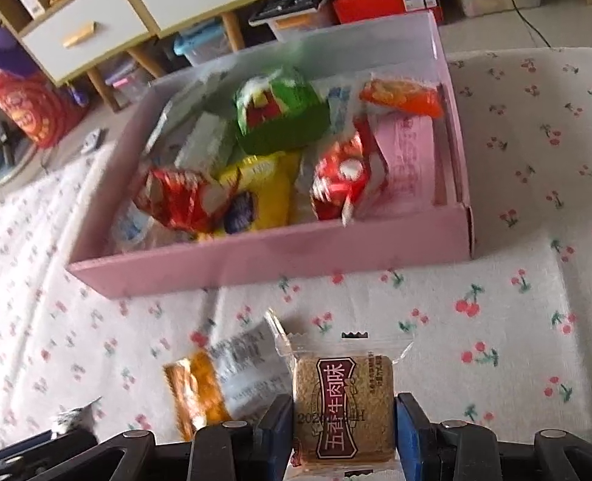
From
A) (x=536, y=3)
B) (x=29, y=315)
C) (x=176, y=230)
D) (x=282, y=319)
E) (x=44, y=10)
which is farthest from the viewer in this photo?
(x=44, y=10)

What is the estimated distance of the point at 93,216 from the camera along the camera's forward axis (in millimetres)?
302

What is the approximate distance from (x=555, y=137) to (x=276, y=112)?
17.0 cm

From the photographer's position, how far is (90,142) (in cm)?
120.5

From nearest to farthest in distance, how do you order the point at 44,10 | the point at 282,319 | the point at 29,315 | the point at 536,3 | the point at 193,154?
1. the point at 282,319
2. the point at 193,154
3. the point at 29,315
4. the point at 536,3
5. the point at 44,10

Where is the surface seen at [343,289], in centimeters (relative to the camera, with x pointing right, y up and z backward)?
(2.5, -2.6, -24.0)

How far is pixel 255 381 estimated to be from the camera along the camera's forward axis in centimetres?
21.6

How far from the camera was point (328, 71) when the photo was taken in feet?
1.150

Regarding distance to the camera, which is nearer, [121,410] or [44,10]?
[121,410]

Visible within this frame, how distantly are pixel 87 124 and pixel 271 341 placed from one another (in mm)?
1342

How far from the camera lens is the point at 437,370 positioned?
195 mm

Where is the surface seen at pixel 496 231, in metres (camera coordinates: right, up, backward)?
(0.106, 0.007, -0.224)

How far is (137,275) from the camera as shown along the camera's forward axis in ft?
0.879

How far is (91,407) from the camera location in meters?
0.258

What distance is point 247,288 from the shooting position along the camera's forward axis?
0.265 metres

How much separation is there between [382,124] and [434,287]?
105 mm

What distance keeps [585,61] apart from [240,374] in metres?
0.323

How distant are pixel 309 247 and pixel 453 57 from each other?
21.3cm

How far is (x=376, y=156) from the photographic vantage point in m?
0.200

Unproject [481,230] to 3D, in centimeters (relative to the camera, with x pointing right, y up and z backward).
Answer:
(9.8, 0.7, -22.8)

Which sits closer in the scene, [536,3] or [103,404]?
[103,404]

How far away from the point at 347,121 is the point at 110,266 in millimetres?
170

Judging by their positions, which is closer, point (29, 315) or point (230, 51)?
point (29, 315)
